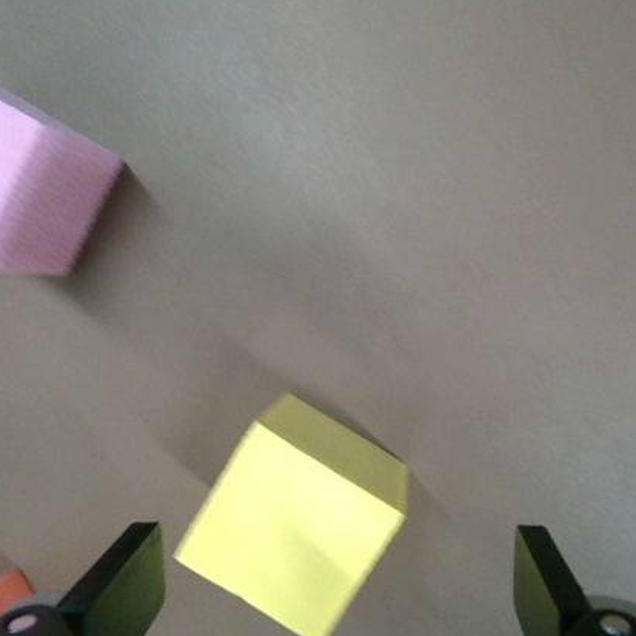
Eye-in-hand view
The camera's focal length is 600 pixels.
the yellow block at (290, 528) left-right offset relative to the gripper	0.8 in to the left
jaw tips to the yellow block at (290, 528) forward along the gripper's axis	1.9 in
